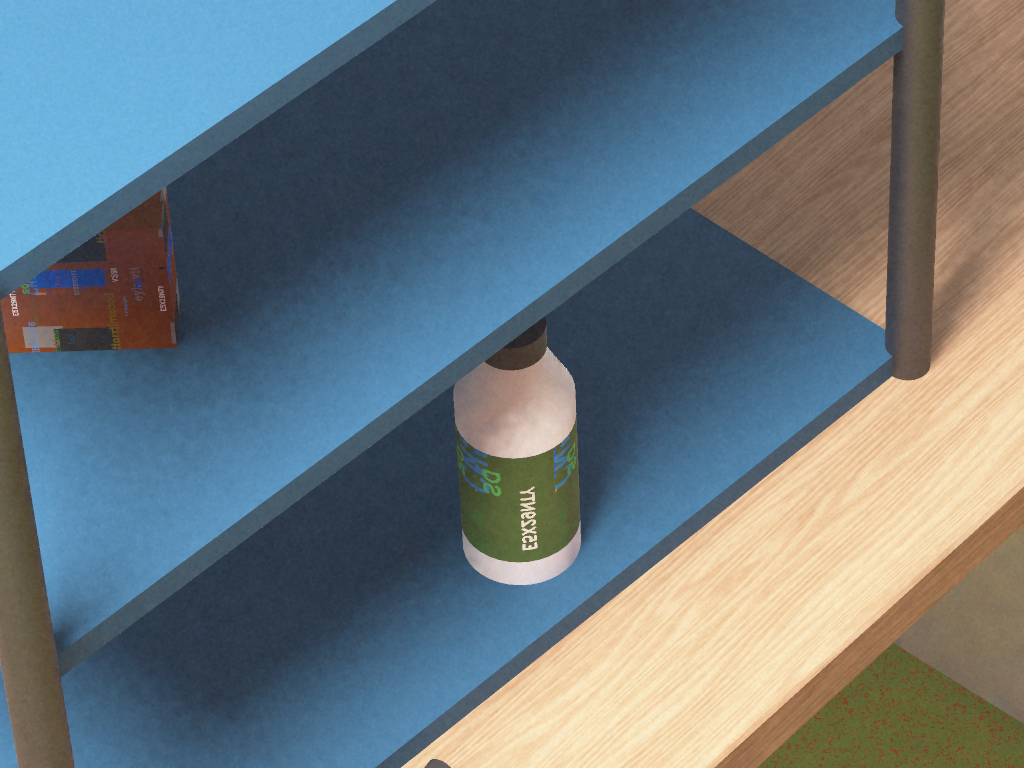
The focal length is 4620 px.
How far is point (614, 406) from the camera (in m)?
2.11
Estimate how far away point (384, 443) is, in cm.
210.0
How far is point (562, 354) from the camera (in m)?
2.14
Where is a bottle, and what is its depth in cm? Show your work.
Pixel: (518, 463)
Opposite edges: (457, 455), (577, 448)
Span in the image = sqrt((577 - 457)**2 + (455 - 448)**2) = 120 px
True span ~ 5.2 cm
Depth = focal length * true span / span in the image = 4620 * 5.2 / 120 = 200.2 cm
